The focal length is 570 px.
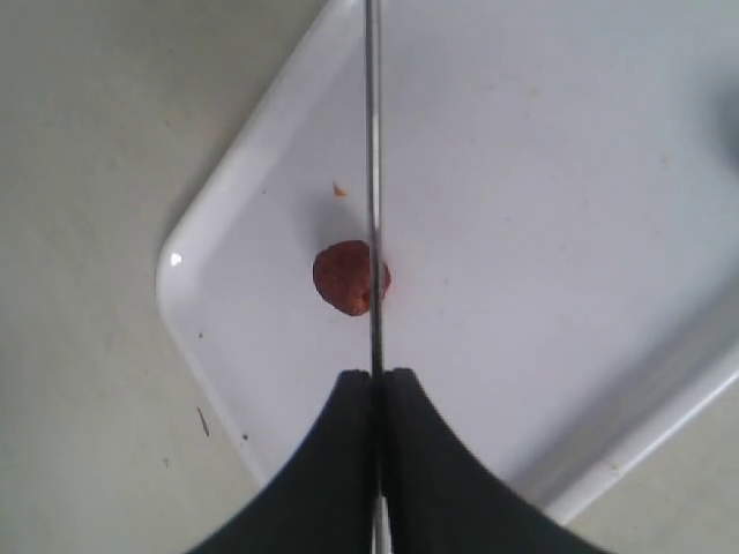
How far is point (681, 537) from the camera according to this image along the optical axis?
6.38 inches

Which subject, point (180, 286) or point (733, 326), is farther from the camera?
point (180, 286)

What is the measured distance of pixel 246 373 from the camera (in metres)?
0.249

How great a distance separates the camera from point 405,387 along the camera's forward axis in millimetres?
105

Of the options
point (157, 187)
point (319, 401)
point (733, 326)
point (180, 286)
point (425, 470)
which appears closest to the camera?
point (425, 470)

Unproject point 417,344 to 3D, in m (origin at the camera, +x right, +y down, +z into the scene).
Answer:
(0.018, 0.033, 0.208)

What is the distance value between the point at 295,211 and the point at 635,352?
0.461ft

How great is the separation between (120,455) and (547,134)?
254 millimetres

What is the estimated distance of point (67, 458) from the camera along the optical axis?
314 mm

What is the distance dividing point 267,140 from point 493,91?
3.97 inches

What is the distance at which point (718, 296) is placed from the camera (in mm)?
161

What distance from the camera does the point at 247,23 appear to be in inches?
10.59

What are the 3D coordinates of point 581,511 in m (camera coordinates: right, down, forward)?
(0.066, 0.079, 0.177)

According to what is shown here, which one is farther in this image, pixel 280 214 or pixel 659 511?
pixel 280 214

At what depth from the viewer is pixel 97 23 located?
1.091 ft

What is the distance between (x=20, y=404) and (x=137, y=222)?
144mm

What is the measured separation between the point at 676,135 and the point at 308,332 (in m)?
0.148

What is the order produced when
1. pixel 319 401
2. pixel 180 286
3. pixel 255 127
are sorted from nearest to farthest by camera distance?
pixel 319 401 < pixel 255 127 < pixel 180 286

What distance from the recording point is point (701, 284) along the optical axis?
0.536 feet

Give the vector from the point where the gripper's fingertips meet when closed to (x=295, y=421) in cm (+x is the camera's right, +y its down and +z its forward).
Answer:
(-3.1, 3.5, 11.4)

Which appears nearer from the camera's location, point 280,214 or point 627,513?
point 627,513

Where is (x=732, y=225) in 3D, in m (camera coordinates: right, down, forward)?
(0.102, -0.008, 0.161)

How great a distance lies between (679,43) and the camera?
17.2 centimetres

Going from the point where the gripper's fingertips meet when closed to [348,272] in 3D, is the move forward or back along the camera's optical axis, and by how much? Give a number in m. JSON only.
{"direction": "forward", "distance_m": 0.079}

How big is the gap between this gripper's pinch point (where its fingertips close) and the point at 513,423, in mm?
85

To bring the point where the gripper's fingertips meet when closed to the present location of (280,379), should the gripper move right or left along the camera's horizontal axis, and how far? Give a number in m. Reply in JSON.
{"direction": "left", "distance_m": 0.039}

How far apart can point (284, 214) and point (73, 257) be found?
0.511 ft
